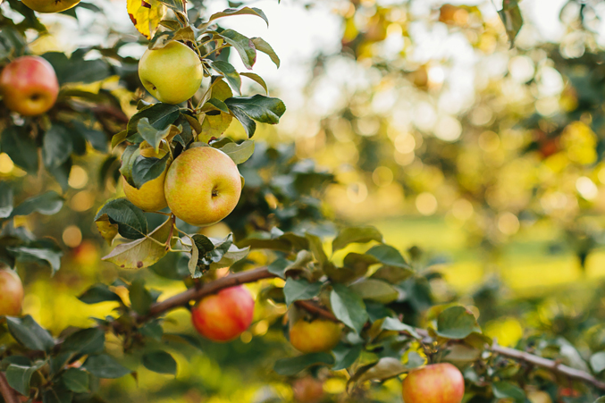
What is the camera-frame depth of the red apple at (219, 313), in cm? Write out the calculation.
Opposite edges: (191, 313), (253, 313)
Actual span across the view ≈ 12.2 cm
Span in the image = 253 − 191 = 62 px
Focal length ≈ 520 px
Distance = focal length × actual span / span in the image = 520 × 12.2 / 62 = 102.3 cm
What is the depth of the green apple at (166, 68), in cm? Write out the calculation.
Opposite edges: (138, 72), (203, 72)
Actual span across the view ≈ 7.8 cm
Span in the image = 203 − 138 = 65 px
Distance = focal length × actual span / span in the image = 520 × 7.8 / 65 = 62.4 cm
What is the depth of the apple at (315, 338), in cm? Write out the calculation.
Opposite edges: (289, 336), (341, 333)
Actual span across the view ≈ 9.7 cm
Span in the image = √((341 − 289)² + (336 − 333)²) = 52 px
Distance = focal length × actual span / span in the image = 520 × 9.7 / 52 = 97.0 cm
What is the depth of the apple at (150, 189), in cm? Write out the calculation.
Opposite edges: (142, 143), (147, 211)
Actual span across the view ≈ 8.7 cm
Span in the image = √((147 − 142)² + (211 − 143)²) = 68 px
Distance = focal length × actual span / span in the image = 520 × 8.7 / 68 = 66.5 cm
